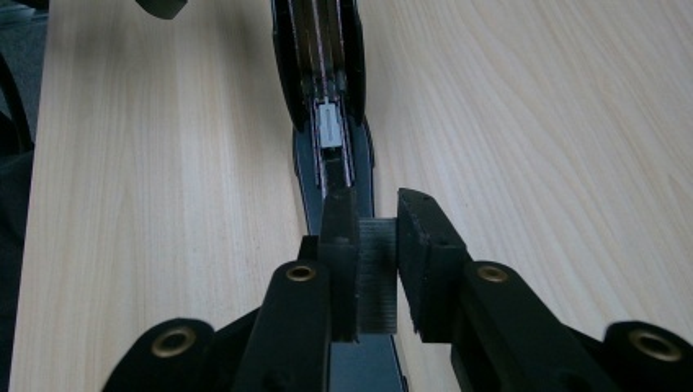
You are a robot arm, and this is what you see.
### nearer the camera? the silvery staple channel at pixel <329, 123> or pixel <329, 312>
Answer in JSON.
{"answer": "pixel <329, 312>"}

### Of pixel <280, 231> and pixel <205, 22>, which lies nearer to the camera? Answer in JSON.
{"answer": "pixel <280, 231>"}

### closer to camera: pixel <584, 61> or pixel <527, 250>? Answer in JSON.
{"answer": "pixel <527, 250>"}

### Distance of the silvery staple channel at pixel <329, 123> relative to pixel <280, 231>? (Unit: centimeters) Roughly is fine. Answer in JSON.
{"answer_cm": 8}

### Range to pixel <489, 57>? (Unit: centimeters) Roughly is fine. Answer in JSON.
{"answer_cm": 27}

